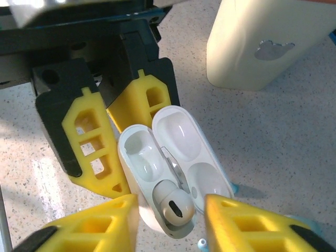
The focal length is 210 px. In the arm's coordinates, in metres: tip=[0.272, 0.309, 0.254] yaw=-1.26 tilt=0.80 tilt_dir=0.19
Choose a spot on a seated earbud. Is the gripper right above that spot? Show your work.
Seated earbud: at (173, 207)
Where the gripper would land: (171, 204)
Gap right in the image ≈ 0.001 m
Gap up in the image ≈ -0.001 m
Image right, in the arm's axes = (cos(yaw), sin(yaw)) = (cos(-1.26), sin(-1.26)) = (0.306, -0.952)
Image up, in the arm's axes = (-sin(yaw), cos(yaw)) = (0.952, 0.306)
Move = gap right × image right + gap up × image up = 0.001 × (0.306, -0.952) + (-0.001) × (0.952, 0.306) = (-0.001, -0.001) m
New position = tip + move = (0.272, 0.309) + (-0.001, -0.001) = (0.271, 0.308) m
Length of the move = √((-0.001)² + (-0.001)²) = 0.001 m
Lined up (within 0.02 m)? 0.001 < 0.02, so yes
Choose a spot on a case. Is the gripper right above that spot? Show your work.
Case: at (142, 158)
Where the gripper would land: (171, 204)
Gap right in the image ≈ -0.014 m
Gap up in the image ≈ 0.022 m
Image right, in the arm's axes = (cos(yaw), sin(yaw)) = (cos(-1.26), sin(-1.26)) = (0.306, -0.952)
Image up, in the arm's axes = (-sin(yaw), cos(yaw)) = (0.952, 0.306)
Move = gap right × image right + gap up × image up = -0.014 × (0.306, -0.952) + 0.022 × (0.952, 0.306) = (0.017, 0.020) m
New position = tip + move = (0.272, 0.309) + (0.017, 0.020) = (0.289, 0.329) m
Length of the move = √(0.017² + 0.020²) = 0.026 m
Lined up (within 0.02 m)? 0.026 ≥ 0.02, so no
